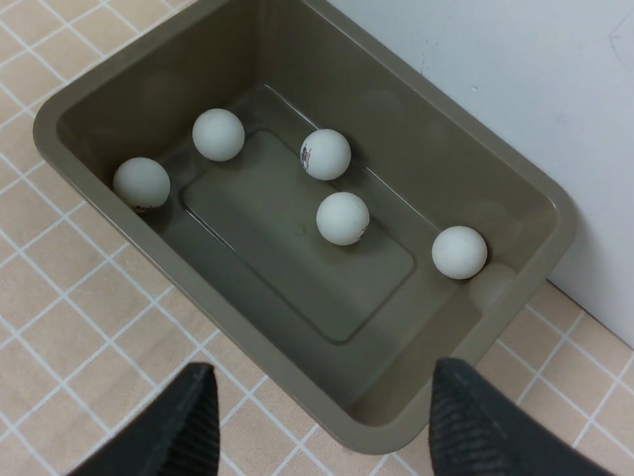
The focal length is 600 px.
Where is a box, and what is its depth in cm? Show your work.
Pixel: (90, 191)
Endpoints: (127, 46), (489, 347)
Span in pixels = √((489 − 127)² + (347 − 46)²) = 471 px
True span ≈ 30.8 cm
Depth = focal length × true span ÷ span in pixels = 600 × 30.8 ÷ 471 = 39.2 cm
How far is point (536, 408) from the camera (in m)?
0.44
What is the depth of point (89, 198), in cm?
35.9
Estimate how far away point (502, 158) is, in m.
0.41
